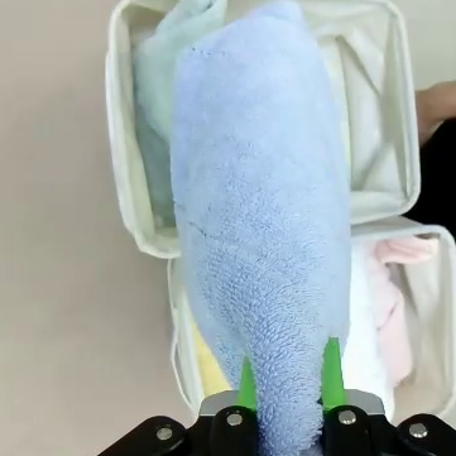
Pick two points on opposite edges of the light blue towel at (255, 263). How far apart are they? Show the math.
True span ≈ 6.1 cm
Endpoints: (184, 272), (350, 252)
Span in the image = √((350 - 184)² + (272 - 252)²) = 167 px
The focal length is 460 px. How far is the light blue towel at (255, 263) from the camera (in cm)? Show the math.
Distance = focal length × true span / span in the image = 460 × 6.1 / 167 = 16.8 cm
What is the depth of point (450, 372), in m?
0.486
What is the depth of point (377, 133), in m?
0.512
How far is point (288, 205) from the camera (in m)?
0.156
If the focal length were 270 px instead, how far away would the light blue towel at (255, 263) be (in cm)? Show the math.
Distance = focal length × true span / span in the image = 270 × 6.1 / 167 = 9.9 cm
